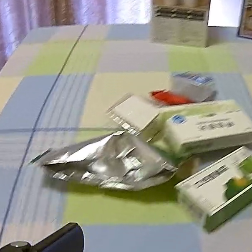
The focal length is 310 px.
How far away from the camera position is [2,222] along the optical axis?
0.328 m

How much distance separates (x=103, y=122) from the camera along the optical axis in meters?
0.470

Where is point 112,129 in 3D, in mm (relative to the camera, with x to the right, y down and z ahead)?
(-19, 5, 454)

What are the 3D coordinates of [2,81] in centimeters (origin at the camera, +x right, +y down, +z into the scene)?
(-25.0, -9.1, 58.6)

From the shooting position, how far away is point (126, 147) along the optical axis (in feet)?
1.170

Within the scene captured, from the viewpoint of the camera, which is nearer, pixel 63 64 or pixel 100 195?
pixel 100 195

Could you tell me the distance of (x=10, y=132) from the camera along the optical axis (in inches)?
18.13

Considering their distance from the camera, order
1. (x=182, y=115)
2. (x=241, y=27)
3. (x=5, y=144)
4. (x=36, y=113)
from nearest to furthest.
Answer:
(x=182, y=115)
(x=5, y=144)
(x=36, y=113)
(x=241, y=27)

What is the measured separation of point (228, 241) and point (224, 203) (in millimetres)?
41

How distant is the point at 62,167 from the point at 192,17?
18.24 inches

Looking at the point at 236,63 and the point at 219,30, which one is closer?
the point at 236,63

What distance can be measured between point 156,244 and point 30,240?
5.28 inches

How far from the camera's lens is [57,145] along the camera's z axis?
434 mm

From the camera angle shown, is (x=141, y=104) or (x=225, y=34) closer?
(x=141, y=104)

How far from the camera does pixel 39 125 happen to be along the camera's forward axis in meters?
0.471

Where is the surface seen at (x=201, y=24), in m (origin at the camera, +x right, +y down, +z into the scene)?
(0.159, -0.227, 0.649)

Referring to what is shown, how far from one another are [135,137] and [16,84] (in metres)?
0.321

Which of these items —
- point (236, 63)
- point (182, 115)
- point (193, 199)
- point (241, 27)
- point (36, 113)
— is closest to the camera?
point (193, 199)

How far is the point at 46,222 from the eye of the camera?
12.87 inches

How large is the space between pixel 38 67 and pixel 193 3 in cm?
35.2

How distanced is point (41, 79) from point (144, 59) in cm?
20.9

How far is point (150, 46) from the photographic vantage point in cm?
68.5

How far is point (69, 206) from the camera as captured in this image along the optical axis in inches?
13.62
